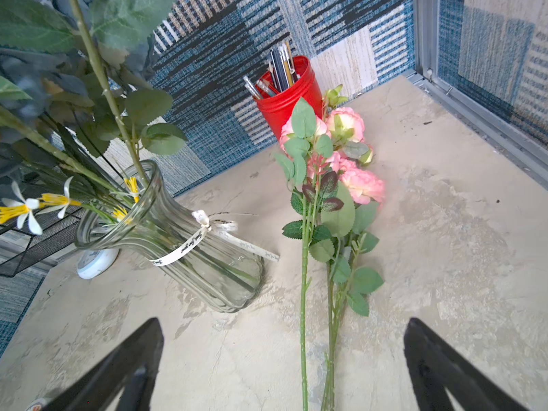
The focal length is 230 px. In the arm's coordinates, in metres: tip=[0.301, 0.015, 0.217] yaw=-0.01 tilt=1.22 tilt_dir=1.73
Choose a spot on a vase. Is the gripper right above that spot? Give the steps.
Vase: at (221, 271)
Where the gripper would land: (376, 387)
Gap right in the image ≈ -0.161 m
Gap up in the image ≈ 0.112 m
Image right, in the arm's axes = (cos(yaw), sin(yaw)) = (cos(-0.01), sin(-0.01)) = (1.000, -0.010)
Image up, in the arm's axes = (-sin(yaw), cos(yaw)) = (0.010, 1.000)
Move = gap right × image right + gap up × image up = -0.161 × (1.000, -0.010) + 0.112 × (0.010, 1.000) = (-0.160, 0.114) m
New position = tip + move = (0.301, 0.015) + (-0.160, 0.114) = (0.141, 0.129) m
Distance to move = √((-0.160)² + 0.114²) = 0.196 m
Lined up (within 0.02 m)? 0.196 ≥ 0.02, so no
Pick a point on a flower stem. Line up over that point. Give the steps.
Flower stem: at (93, 53)
Where the gripper would land: (376, 387)
Gap right in the image ≈ -0.112 m
Gap up in the image ≈ 0.159 m
Image right, in the arm's axes = (cos(yaw), sin(yaw)) = (cos(-0.01), sin(-0.01)) = (1.000, -0.010)
Image up, in the arm's axes = (-sin(yaw), cos(yaw)) = (0.010, 1.000)
Move = gap right × image right + gap up × image up = -0.112 × (1.000, -0.010) + 0.159 × (0.010, 1.000) = (-0.110, 0.160) m
New position = tip + move = (0.301, 0.015) + (-0.110, 0.160) = (0.191, 0.175) m
Distance to move = √((-0.110)² + 0.160²) = 0.194 m
Lined up already (within 0.02 m)? 0.194 ≥ 0.02, so no
